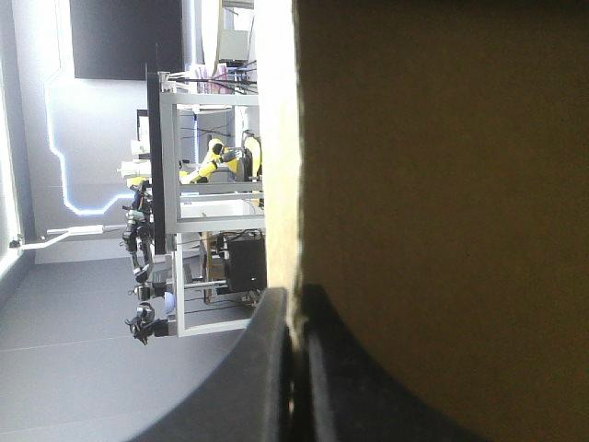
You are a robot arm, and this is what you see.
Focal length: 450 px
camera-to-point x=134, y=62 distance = 15.3 feet
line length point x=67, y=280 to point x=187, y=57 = 8.6 feet
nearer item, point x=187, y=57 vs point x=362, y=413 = point x=362, y=413
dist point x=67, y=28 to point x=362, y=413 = 17.0 feet
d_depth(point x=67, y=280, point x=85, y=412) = 5.0 feet
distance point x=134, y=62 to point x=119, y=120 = 2.0 feet
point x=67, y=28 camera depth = 14.6 feet
